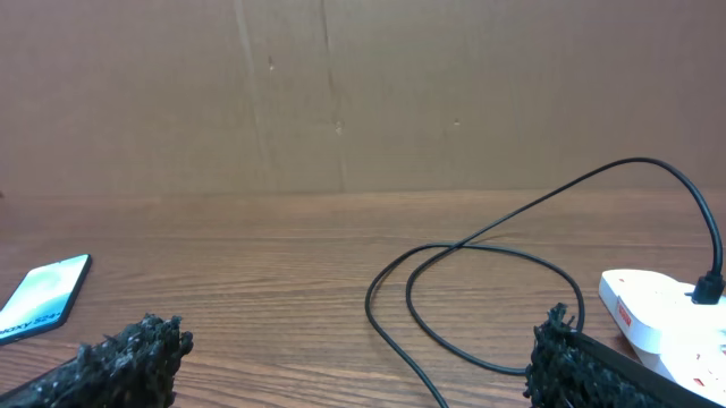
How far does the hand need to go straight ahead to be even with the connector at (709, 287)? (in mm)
138 millimeters
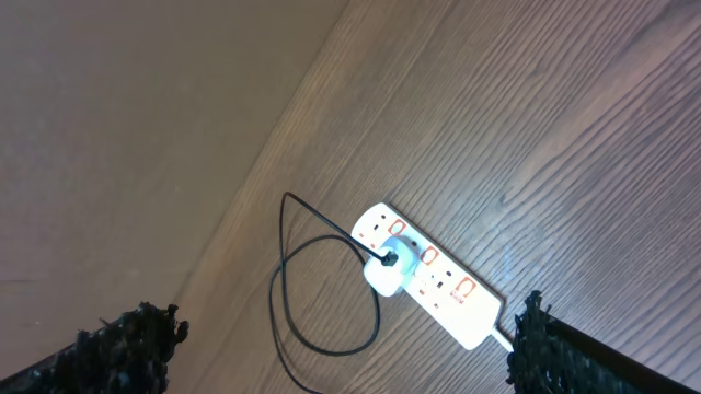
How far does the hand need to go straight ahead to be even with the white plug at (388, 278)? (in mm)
268 millimeters
